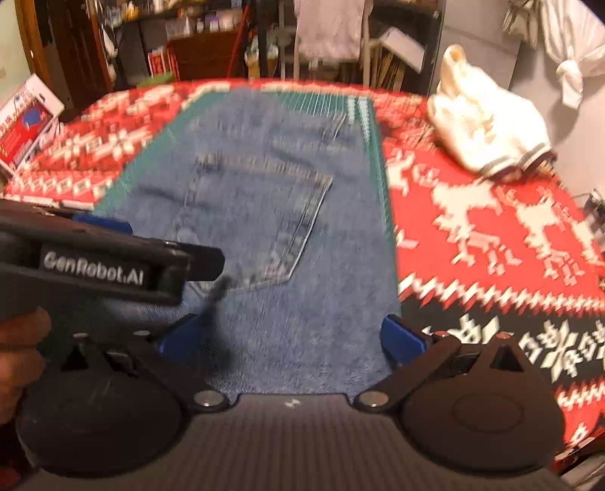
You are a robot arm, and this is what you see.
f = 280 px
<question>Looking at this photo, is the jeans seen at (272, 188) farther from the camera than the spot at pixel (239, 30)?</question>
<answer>no</answer>
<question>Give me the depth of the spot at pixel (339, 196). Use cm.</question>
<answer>22.2</answer>
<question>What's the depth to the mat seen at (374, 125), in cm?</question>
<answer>34.9</answer>
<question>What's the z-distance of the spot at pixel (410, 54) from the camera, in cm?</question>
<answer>118.4</answer>
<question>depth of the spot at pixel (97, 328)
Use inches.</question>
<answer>6.2</answer>
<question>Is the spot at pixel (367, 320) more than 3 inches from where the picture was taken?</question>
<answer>yes</answer>
